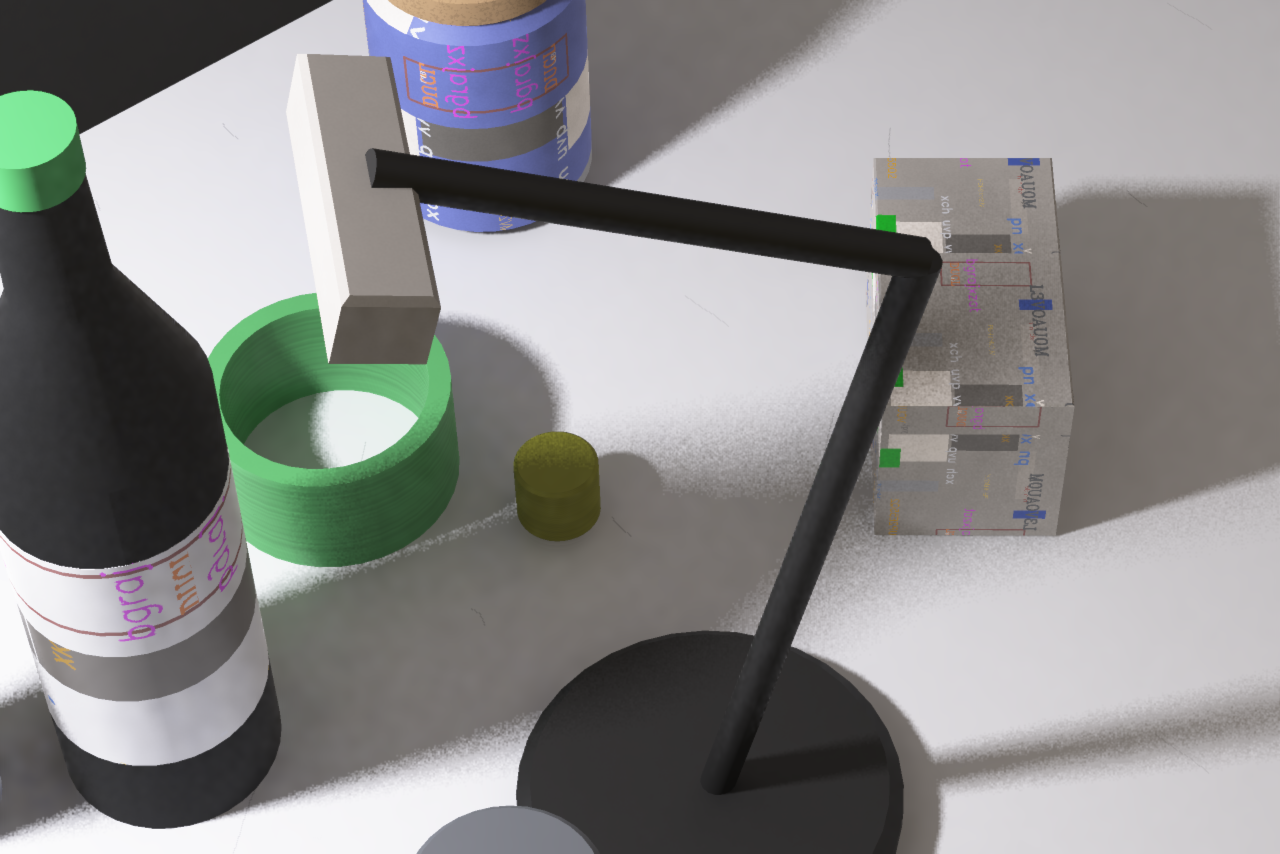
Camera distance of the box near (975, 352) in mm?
approx. 1070 millimeters

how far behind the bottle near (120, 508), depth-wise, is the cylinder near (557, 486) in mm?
approx. 191 millimeters

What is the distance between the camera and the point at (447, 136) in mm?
approx. 1166 millimeters

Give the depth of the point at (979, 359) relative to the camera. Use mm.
approx. 1068 millimeters

